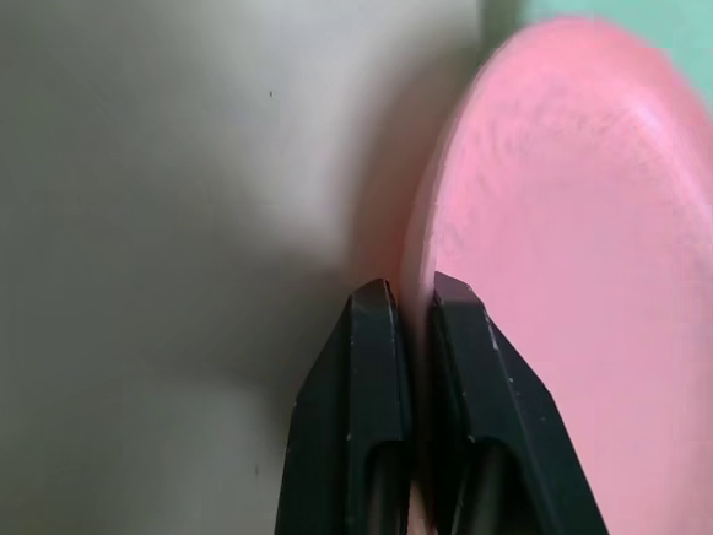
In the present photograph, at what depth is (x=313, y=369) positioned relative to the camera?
0.070 metres

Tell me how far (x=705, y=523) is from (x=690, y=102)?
0.150 m

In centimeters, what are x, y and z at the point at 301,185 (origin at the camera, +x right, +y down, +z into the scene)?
(-1.2, -1.8, 10.7)

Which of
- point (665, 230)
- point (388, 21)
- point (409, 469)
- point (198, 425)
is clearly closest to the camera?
point (409, 469)

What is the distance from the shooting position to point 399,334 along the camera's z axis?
0.073 meters

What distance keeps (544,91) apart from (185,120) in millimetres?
107

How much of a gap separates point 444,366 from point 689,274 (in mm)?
176

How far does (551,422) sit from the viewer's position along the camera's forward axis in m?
0.064

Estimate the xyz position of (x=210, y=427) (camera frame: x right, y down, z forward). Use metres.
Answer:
(-0.026, 0.029, 0.087)

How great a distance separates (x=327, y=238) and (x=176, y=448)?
52mm

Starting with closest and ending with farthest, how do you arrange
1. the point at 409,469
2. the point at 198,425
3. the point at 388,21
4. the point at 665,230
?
the point at 409,469
the point at 198,425
the point at 388,21
the point at 665,230

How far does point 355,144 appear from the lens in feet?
0.400

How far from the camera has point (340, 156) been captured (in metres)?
0.117

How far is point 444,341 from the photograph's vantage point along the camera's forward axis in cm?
7.2

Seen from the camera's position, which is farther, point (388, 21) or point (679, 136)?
point (679, 136)

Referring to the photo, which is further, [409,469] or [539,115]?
[539,115]

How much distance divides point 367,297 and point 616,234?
12.6 cm

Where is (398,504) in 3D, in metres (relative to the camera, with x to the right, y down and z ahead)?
(0.005, 0.030, 0.061)

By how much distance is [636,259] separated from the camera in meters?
0.174

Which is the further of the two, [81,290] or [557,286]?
[557,286]

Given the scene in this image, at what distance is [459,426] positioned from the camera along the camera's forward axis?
0.063 meters

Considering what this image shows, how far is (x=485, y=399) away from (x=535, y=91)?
111mm

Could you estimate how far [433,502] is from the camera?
0.229 ft
